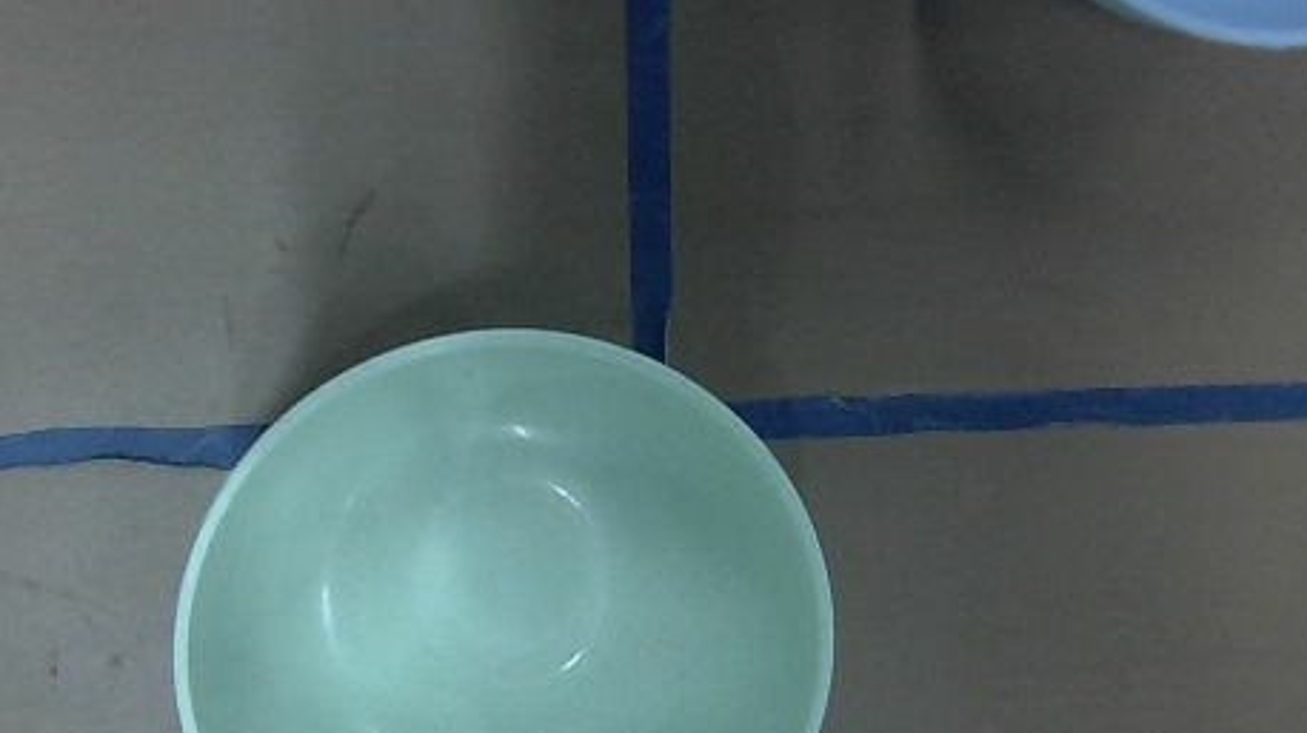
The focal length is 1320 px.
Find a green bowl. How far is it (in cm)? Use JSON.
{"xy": [506, 620], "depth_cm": 32.1}
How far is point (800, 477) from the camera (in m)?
0.329
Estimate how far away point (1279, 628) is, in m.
0.349
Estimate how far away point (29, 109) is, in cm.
29.5
